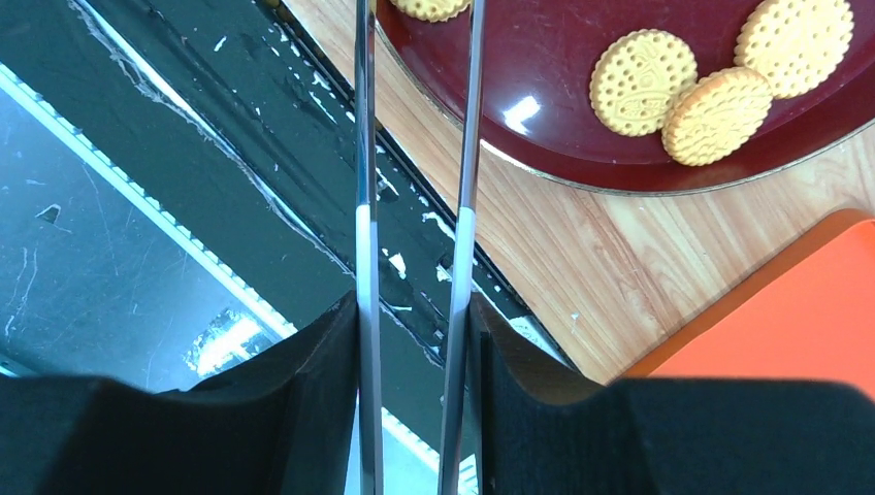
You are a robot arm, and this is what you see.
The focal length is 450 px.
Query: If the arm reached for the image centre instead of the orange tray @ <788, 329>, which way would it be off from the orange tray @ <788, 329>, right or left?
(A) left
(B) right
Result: A
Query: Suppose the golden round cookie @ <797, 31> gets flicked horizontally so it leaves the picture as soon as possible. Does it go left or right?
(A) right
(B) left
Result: A
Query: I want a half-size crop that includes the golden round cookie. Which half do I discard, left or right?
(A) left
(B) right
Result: A
